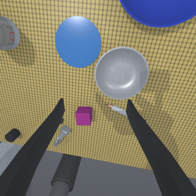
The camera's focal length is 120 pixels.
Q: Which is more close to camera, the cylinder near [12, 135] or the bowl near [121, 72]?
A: The bowl is closer to the camera.
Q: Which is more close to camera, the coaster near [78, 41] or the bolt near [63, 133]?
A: The coaster is closer to the camera.
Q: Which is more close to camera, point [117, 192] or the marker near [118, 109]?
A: The marker near [118, 109] is closer to the camera.
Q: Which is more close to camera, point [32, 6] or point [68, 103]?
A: Point [32, 6] is closer to the camera.
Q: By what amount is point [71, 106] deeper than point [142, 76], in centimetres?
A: I'd say 6.8 centimeters.
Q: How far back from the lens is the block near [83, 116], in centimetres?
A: Maybe 29.0 centimeters.
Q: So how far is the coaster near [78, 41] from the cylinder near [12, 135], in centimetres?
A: My estimate is 34.0 centimeters.
